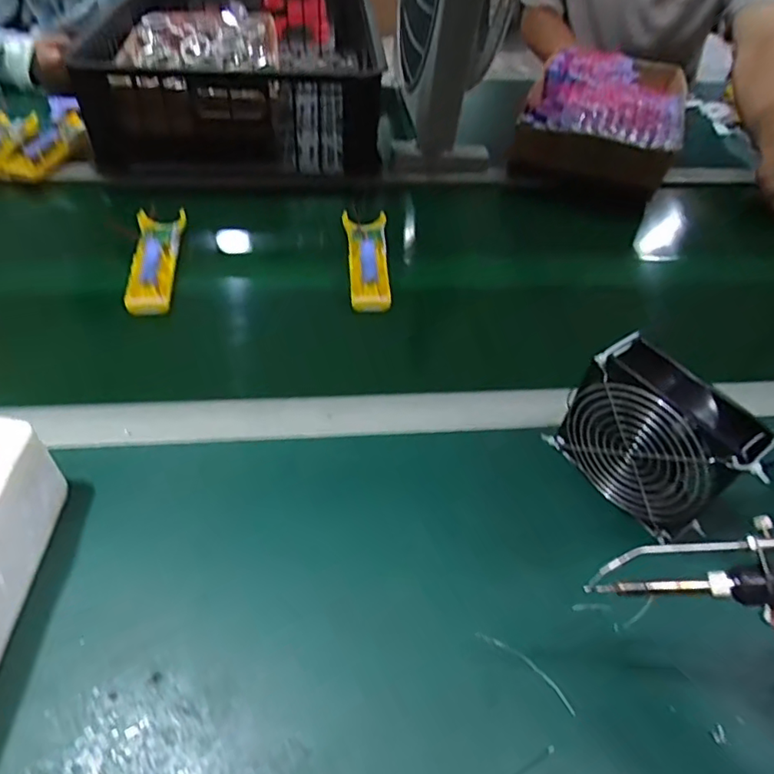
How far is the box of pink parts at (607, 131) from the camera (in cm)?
90.9
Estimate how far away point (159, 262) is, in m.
0.620
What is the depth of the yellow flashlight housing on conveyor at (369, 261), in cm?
66.0
